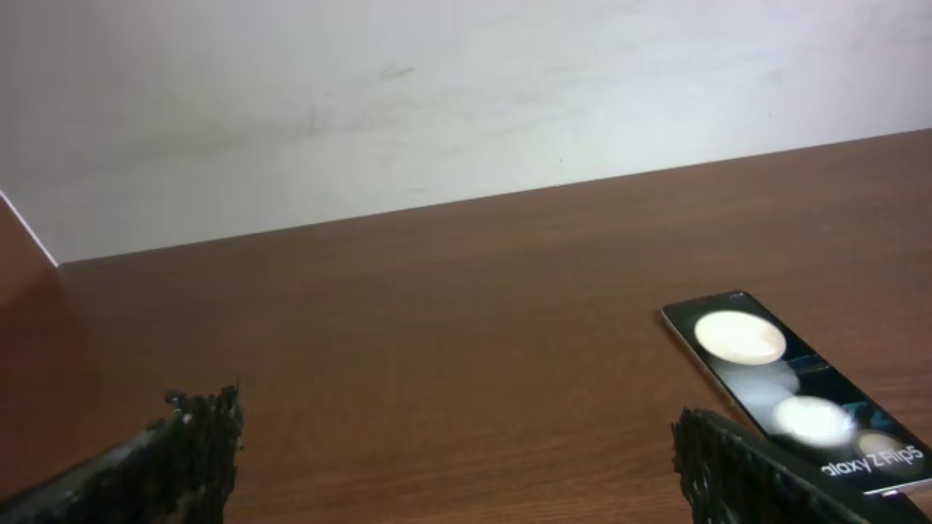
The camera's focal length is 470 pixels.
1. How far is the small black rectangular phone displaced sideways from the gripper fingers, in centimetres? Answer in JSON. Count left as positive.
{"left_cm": -20.2}
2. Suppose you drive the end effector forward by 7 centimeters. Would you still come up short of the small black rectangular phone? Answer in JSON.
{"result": true}
